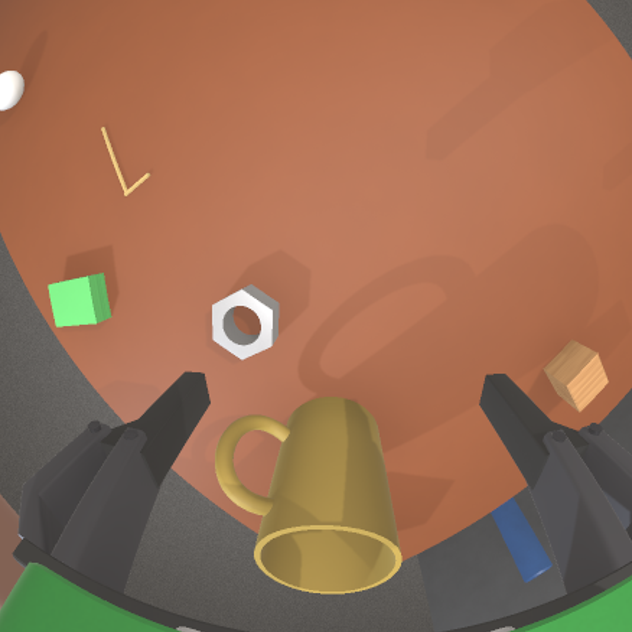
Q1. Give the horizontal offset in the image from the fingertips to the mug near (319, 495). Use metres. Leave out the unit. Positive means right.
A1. -0.012

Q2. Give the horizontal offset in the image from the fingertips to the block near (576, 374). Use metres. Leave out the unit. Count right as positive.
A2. 0.165

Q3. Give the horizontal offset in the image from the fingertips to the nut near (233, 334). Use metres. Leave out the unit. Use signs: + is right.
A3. -0.072

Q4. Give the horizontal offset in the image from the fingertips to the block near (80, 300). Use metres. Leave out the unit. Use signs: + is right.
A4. -0.199

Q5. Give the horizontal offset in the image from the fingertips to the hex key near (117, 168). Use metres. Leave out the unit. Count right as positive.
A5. -0.166

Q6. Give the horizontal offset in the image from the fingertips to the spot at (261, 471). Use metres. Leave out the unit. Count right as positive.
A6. -0.071

